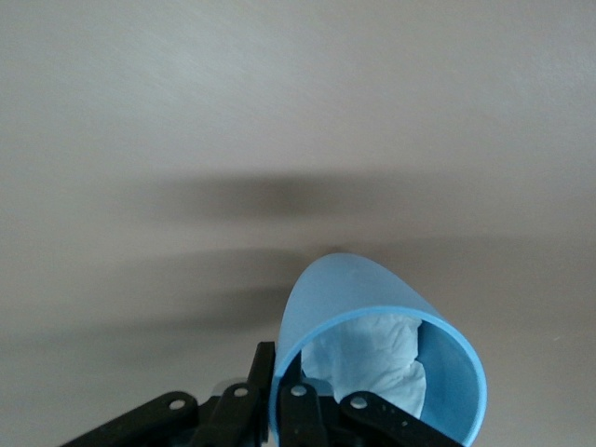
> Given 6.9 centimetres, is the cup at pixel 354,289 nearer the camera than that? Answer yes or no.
no
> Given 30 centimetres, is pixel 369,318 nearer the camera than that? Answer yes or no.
yes
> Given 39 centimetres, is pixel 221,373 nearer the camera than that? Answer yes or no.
yes
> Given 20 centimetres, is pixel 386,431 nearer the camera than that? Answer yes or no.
yes
